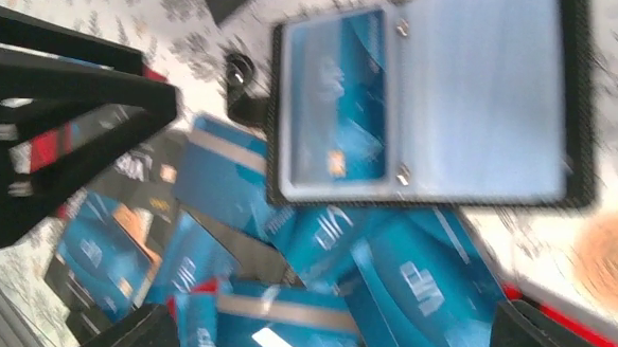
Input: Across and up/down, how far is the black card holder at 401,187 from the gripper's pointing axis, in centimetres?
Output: Right: 2.8cm, down: 2.8cm
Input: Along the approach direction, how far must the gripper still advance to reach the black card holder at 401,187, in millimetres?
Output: 115mm
